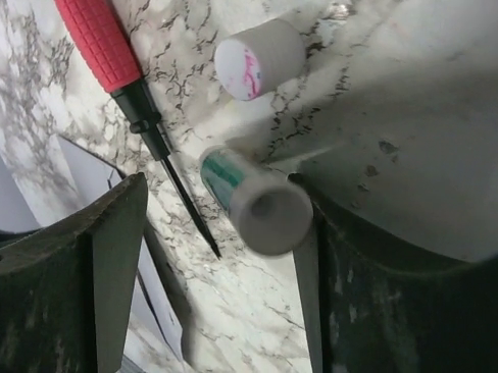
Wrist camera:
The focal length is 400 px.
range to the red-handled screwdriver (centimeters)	18.4
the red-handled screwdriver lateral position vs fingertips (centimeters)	5.9 left
